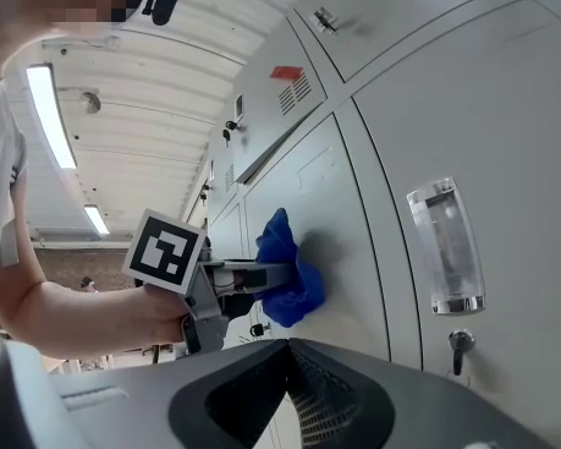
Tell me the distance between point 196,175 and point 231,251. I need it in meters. about 2.560 m
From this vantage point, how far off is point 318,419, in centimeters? about 6.0 cm
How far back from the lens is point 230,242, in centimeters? about 47.0 cm
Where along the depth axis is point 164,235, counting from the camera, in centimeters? about 15.6 cm
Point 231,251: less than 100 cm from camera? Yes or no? yes
